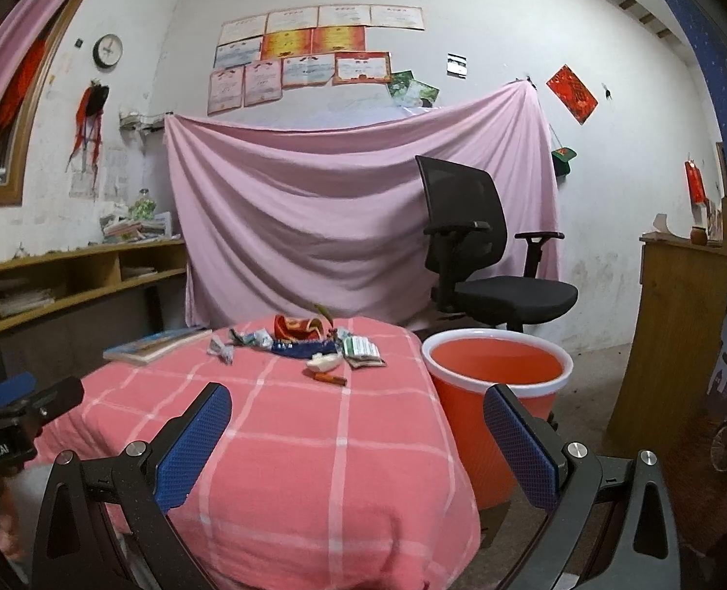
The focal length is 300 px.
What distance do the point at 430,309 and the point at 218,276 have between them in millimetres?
958

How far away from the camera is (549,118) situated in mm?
1202

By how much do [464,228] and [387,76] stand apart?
3.206 ft

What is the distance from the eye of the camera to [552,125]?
1208 millimetres

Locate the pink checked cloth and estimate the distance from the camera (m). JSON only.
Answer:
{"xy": [308, 459], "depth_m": 0.216}

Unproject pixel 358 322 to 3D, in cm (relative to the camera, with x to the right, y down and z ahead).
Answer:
(-1.0, 5.5, 60.0)

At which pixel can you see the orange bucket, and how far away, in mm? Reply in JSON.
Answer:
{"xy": [498, 367], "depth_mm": 578}

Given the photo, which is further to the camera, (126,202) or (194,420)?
(126,202)

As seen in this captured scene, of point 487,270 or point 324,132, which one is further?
point 487,270

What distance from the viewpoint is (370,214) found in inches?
49.13

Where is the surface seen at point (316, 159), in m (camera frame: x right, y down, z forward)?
(-0.202, -0.588, 1.196)

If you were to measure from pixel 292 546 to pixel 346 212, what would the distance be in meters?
1.219

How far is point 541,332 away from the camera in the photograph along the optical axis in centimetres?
142.3

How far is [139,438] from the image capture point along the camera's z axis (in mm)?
210

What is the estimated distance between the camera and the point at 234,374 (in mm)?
353

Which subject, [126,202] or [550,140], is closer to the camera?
[126,202]

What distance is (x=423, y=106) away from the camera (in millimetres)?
1206

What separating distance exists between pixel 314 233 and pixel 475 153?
83.3 cm

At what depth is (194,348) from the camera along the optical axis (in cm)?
45.1
